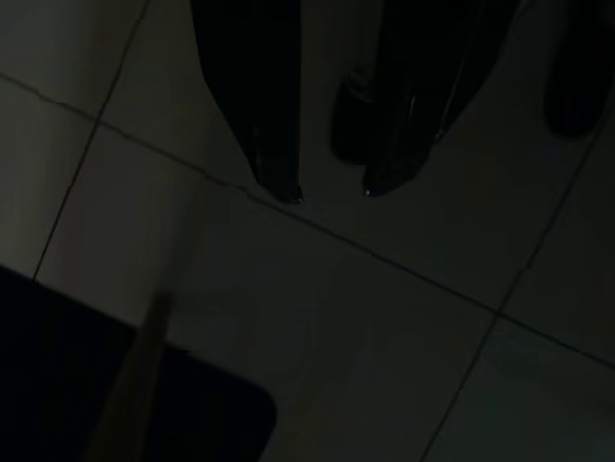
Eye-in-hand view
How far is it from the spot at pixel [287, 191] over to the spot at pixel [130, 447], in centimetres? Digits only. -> 41
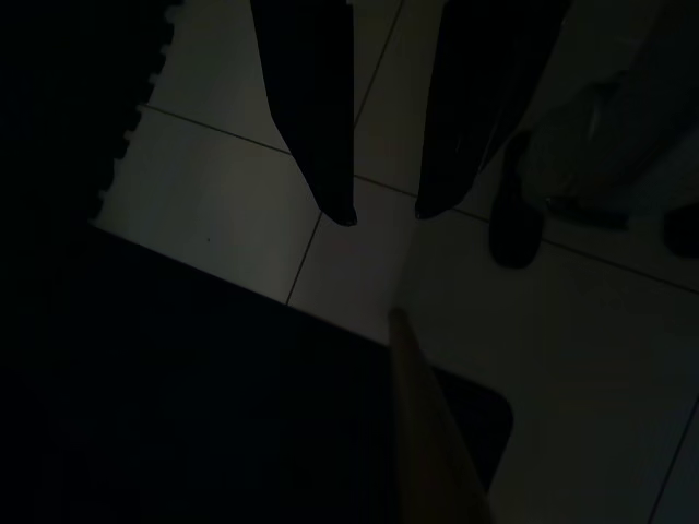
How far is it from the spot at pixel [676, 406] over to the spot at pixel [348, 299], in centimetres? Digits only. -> 48
